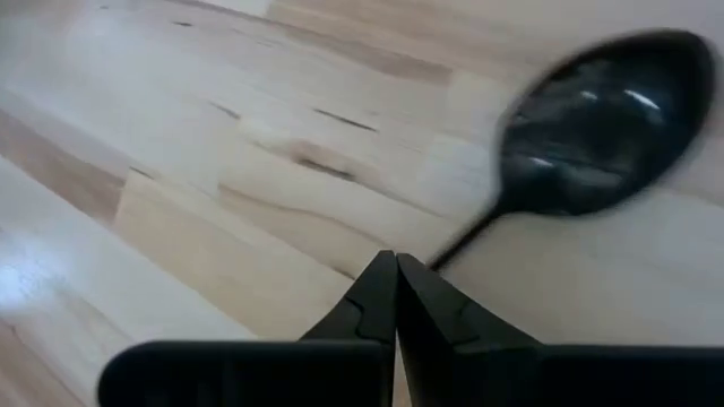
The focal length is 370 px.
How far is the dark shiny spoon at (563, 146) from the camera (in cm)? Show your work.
Actual size ≈ 4.3 cm
Opposite edges: (531, 90), (599, 209)
Apparent size = √((599 − 531)² + (209 − 90)²) = 137 px
Depth = focal length × actual size / apparent size = 370 × 4.3 / 137 = 11.6 cm
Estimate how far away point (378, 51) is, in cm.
14.2
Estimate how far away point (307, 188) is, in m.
0.153
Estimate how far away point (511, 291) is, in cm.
12.0
